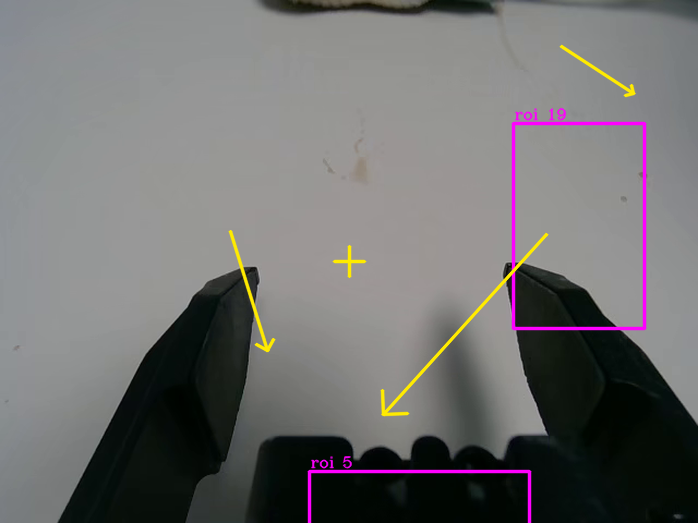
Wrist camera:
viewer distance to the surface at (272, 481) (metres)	0.064
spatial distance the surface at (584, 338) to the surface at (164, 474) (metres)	0.083
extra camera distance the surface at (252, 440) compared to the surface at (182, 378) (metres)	0.072
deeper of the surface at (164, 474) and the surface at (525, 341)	surface at (525, 341)
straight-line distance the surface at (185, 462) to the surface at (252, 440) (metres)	0.070
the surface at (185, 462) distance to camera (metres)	0.081
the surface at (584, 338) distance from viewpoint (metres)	0.087
